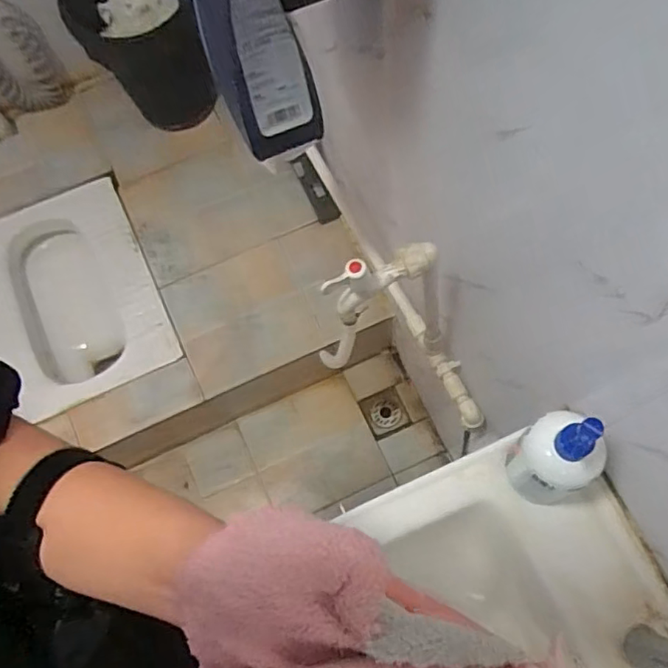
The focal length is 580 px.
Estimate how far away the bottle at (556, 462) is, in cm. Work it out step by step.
Edges: (507, 456), (608, 456)
Real size ≈ 9.6 cm
Size in pixels = 608 - 507 = 101 px
Distance = focal length * real size / size in pixels = 580 * 9.6 / 101 = 55.1 cm
